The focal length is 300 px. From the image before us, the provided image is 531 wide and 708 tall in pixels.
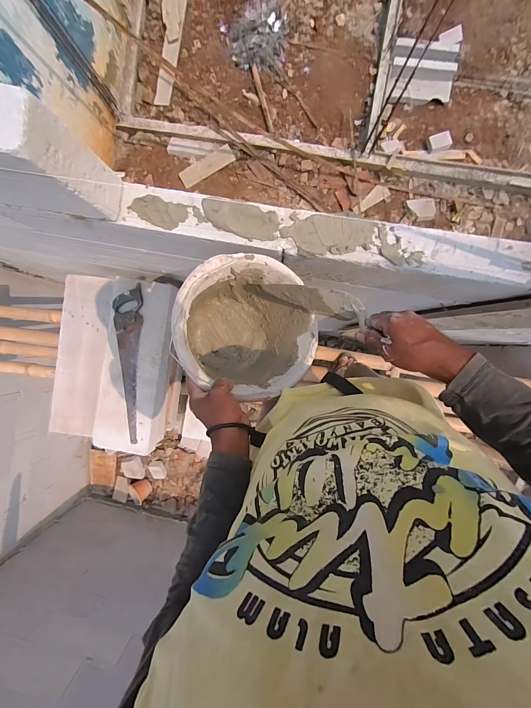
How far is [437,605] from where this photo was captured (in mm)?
142

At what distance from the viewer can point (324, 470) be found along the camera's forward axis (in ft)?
0.802

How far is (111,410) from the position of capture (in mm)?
1065

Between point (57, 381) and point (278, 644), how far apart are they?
1.304 m

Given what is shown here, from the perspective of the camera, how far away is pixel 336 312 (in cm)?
49.6

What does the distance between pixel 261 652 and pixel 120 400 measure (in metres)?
1.046

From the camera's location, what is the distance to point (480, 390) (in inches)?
13.07

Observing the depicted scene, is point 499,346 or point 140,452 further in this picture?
point 499,346

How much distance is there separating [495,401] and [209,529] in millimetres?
356

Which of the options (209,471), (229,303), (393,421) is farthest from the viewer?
(229,303)

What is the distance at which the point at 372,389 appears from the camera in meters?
0.497

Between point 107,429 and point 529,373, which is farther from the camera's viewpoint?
point 529,373

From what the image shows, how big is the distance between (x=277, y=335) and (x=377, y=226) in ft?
0.893

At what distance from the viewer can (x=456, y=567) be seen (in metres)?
0.150

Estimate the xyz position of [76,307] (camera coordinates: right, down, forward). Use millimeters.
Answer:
(-724, -177, 1151)

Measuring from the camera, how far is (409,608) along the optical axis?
0.145 metres

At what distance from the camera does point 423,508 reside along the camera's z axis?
187 mm

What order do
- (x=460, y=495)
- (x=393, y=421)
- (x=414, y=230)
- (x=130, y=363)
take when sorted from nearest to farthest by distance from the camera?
(x=460, y=495) < (x=393, y=421) < (x=414, y=230) < (x=130, y=363)

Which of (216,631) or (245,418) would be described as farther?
(245,418)

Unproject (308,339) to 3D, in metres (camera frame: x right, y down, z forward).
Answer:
(0.080, -0.027, 0.565)

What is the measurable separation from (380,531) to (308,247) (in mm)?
443

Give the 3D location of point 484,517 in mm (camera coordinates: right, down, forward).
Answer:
(123, 92, 168)

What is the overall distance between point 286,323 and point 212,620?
19.30 inches
